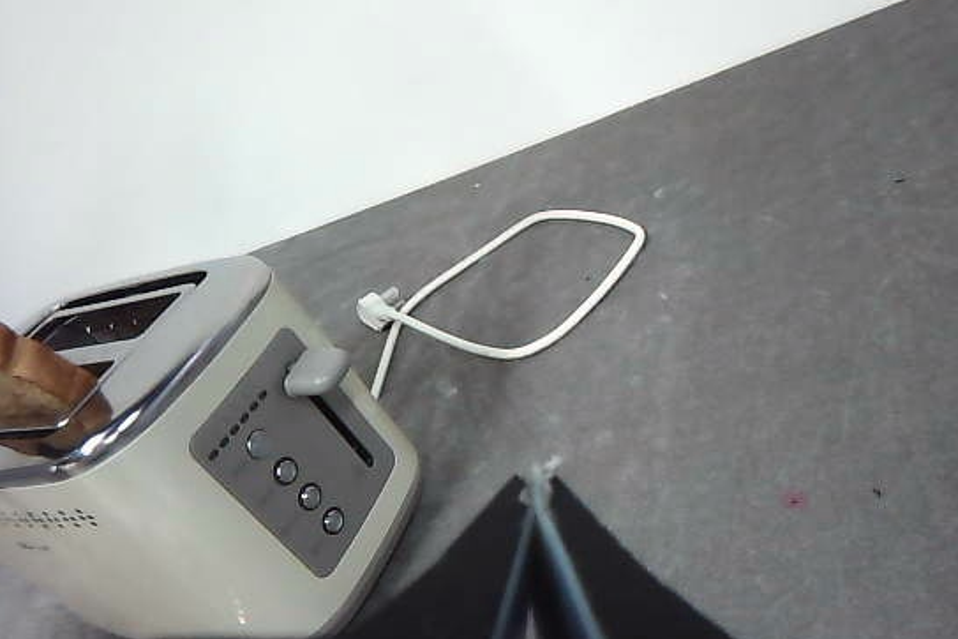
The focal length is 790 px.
What planar nudge makes the fingers point straight at the toaster at pixel [149, 553]?

Left 7.2 inches; down 6.0 inches

Along the gripper's forward direction, how far do the fingertips have left to the button at pixel [286, 470]?

9.0 inches

If the gripper moves 5.3 inches in the direction it points, is it still short of the toaster at pixel [149, 553], or not? (Y/N)

Y

